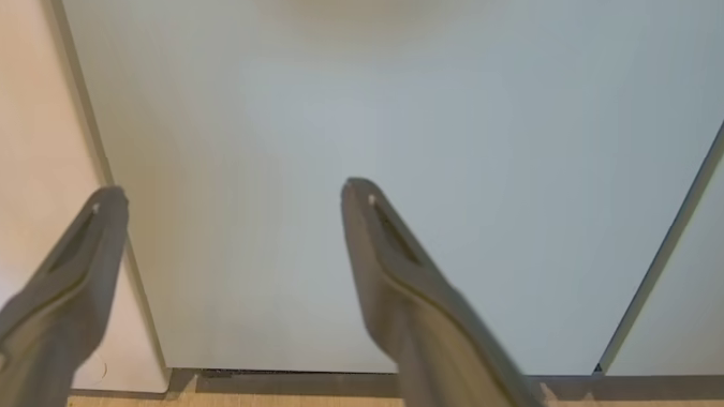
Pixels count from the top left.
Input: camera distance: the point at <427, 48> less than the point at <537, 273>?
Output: Yes
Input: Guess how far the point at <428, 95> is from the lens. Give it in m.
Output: 0.343 m
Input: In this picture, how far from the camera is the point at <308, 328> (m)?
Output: 0.495 m
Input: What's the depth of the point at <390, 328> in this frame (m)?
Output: 0.090 m
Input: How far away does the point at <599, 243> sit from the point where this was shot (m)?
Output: 0.451 m
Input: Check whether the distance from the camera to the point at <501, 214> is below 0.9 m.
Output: Yes
